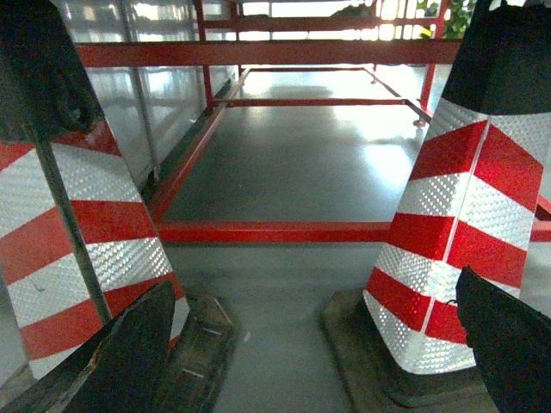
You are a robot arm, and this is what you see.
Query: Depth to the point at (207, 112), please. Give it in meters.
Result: Around 2.081 meters.
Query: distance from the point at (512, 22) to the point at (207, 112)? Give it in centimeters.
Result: Roughly 188.2 centimeters.
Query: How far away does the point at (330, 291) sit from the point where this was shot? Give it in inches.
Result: 34.5 inches from the camera.
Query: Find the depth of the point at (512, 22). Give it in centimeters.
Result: Its depth is about 38.5 centimeters.
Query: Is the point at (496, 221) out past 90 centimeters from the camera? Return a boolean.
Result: False
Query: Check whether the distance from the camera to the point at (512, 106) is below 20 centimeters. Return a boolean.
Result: False
